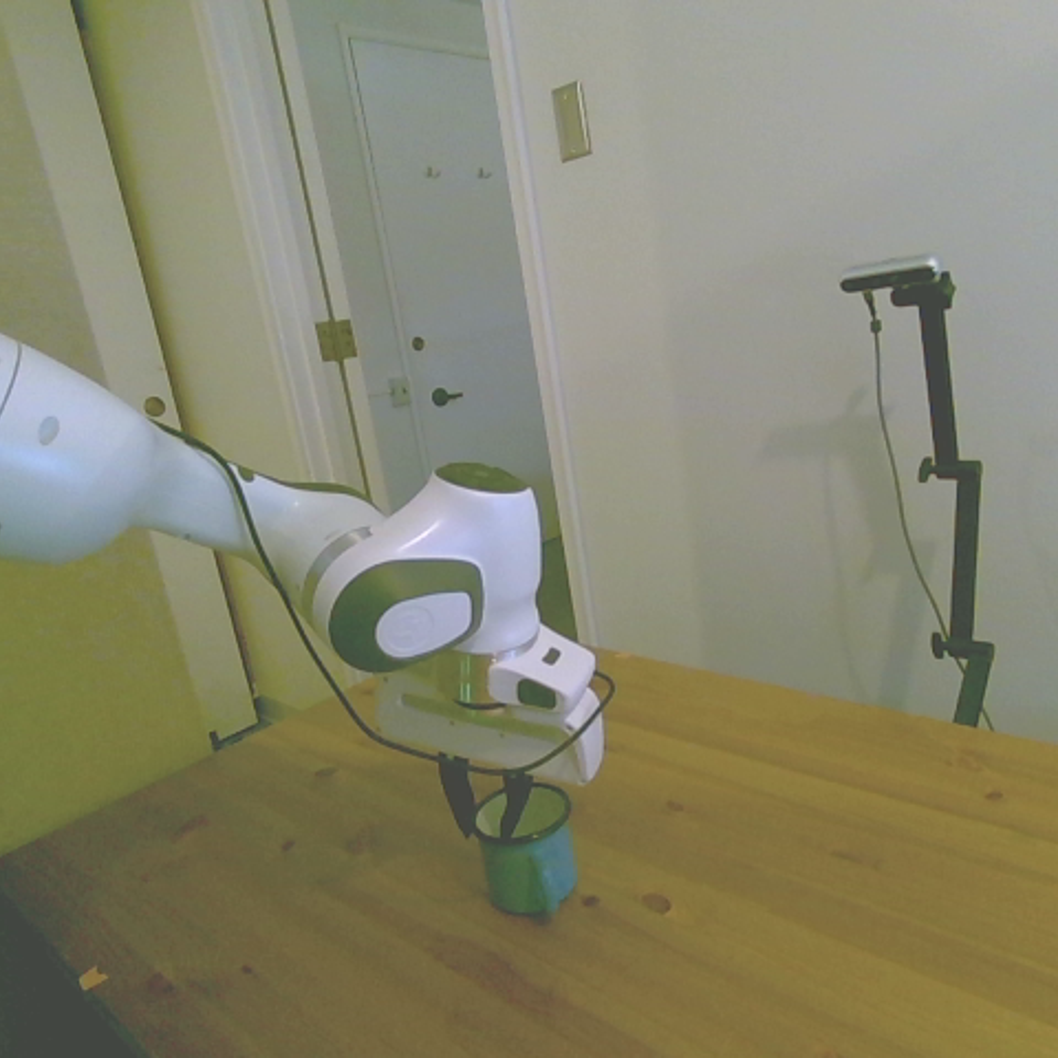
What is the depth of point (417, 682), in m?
0.720
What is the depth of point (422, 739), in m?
0.743
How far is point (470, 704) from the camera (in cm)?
69.4
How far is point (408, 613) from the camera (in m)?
0.585
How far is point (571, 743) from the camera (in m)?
0.692
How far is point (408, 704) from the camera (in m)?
0.733
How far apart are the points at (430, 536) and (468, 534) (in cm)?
2.7
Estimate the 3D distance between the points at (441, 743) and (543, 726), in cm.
9.9
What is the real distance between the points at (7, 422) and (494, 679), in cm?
36.0
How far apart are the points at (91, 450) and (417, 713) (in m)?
0.365
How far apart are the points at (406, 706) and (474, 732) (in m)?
0.064
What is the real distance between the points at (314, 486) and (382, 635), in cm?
16.1
